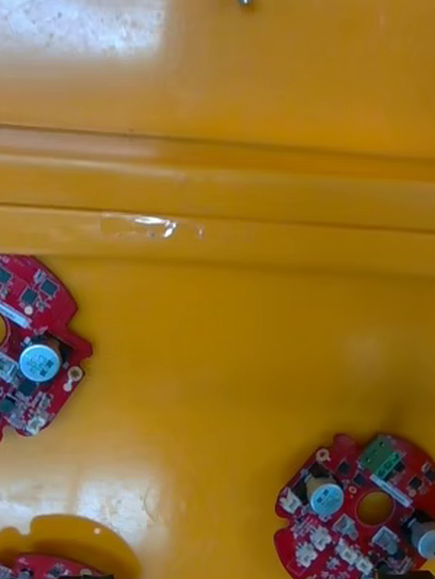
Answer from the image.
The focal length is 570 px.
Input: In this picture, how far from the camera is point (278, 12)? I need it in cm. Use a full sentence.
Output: Along the camera's viewing axis, point (278, 12) is 22 centimetres out.
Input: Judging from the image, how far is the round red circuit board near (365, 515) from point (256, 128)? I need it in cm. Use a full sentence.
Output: From the round red circuit board near (365, 515) to point (256, 128) it is 19 centimetres.
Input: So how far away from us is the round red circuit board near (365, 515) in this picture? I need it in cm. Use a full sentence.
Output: In this image, the depth of the round red circuit board near (365, 515) is roughly 28 centimetres.
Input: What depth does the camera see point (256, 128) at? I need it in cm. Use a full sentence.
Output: The distance from the camera to point (256, 128) is 23 centimetres.
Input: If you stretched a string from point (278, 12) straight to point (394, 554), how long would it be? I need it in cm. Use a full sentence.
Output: Between point (278, 12) and point (394, 554), the distance is 26 centimetres.
